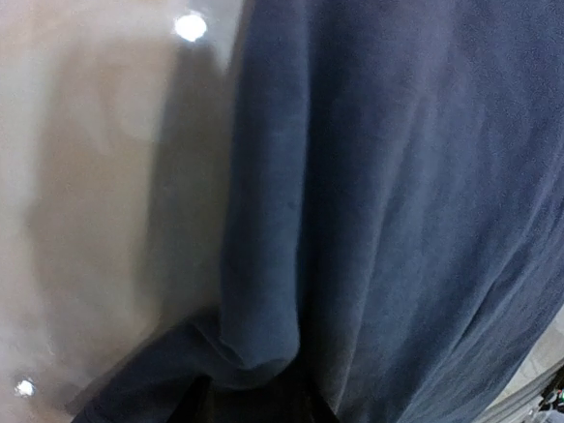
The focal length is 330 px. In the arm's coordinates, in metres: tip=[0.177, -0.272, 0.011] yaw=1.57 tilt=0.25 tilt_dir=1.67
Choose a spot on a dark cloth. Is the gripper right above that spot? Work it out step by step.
Dark cloth: pixel (393, 254)
Going straight down, the gripper lands at: (252, 390)
Gap right in the picture ≈ 0.044 m
Gap up in the picture ≈ 0.040 m
Picture right, in the arm's axes = (cos(yaw), sin(yaw)) = (cos(1.57), sin(1.57)) = (0.001, 1.000)
Picture up, in the arm's axes = (-sin(yaw), cos(yaw)) = (-1.000, 0.001)
Move = gap right × picture right + gap up × picture up = 0.044 × (0.001, 1.000) + 0.040 × (-1.000, 0.001) = (-0.040, 0.044) m
Goal = tip + move = (0.177, -0.272) + (-0.040, 0.044) = (0.137, -0.228) m
Distance to move = √((-0.040)² + 0.044²) = 0.059 m
Lined up (within 0.02 m)? 0.059 ≥ 0.02, so no
